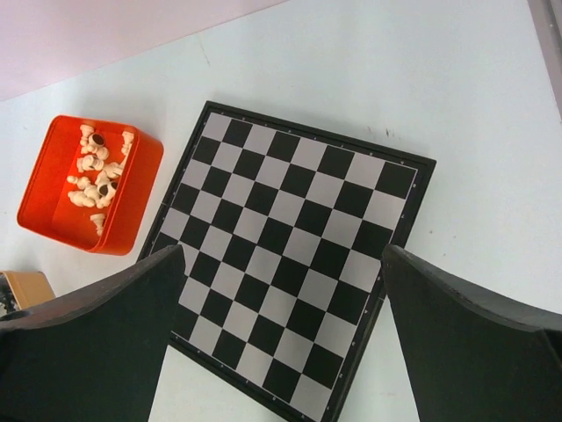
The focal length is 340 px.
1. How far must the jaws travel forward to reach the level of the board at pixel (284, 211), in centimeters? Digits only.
17.7
